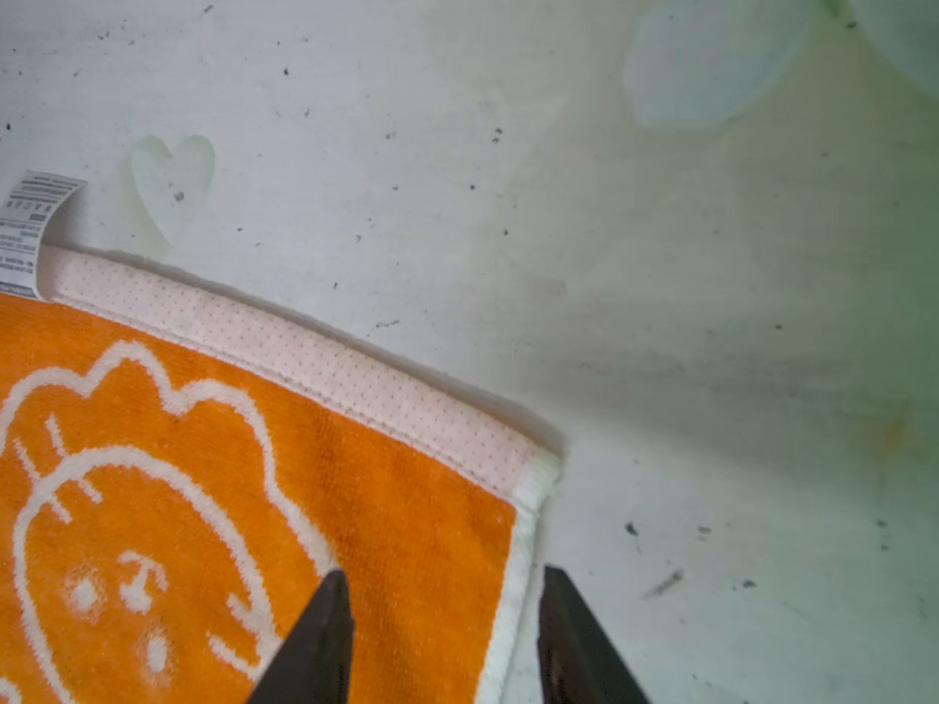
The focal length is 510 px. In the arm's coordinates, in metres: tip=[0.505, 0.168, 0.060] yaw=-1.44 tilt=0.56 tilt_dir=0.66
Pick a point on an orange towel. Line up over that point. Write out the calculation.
Orange towel: pixel (144, 453)
Where the gripper would land: (487, 513)
Offset right in the picture ≈ -0.115 m
Offset up in the picture ≈ 0.007 m
Picture right, in the arm's axes = (cos(yaw), sin(yaw)) = (cos(-1.44), sin(-1.44)) = (0.130, -0.991)
Picture up, in the arm's axes = (-sin(yaw), cos(yaw)) = (0.991, 0.130)
Move = offset right * picture right + offset up * picture up = -0.115 * (0.130, -0.991) + 0.007 * (0.991, 0.130) = (-0.008, 0.115) m
Goal = tip + move = (0.505, 0.168) + (-0.008, 0.115) = (0.497, 0.283) m
Length of the move = sqrt((-0.008)^2 + 0.115^2) = 0.115 m
Lined up to begin with (within 0.02 m)? 0.115 >= 0.02, so no
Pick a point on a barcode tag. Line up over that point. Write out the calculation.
Barcode tag: pixel (38, 195)
Where the gripper would land: (487, 513)
Offset right in the picture ≈ -0.161 m
Offset up in the picture ≈ 0.089 m
Picture right, in the arm's axes = (cos(yaw), sin(yaw)) = (cos(-1.44), sin(-1.44)) = (0.130, -0.991)
Picture up, in the arm's axes = (-sin(yaw), cos(yaw)) = (0.991, 0.130)
Move = offset right * picture right + offset up * picture up = -0.161 * (0.130, -0.991) + 0.089 * (0.991, 0.130) = (0.067, 0.171) m
Goal = tip + move = (0.505, 0.168) + (0.067, 0.171) = (0.572, 0.339) m
Length of the move = sqrt(0.067^2 + 0.171^2) = 0.184 m
Lined up to begin with (within 0.02 m)? 0.184 >= 0.02, so no
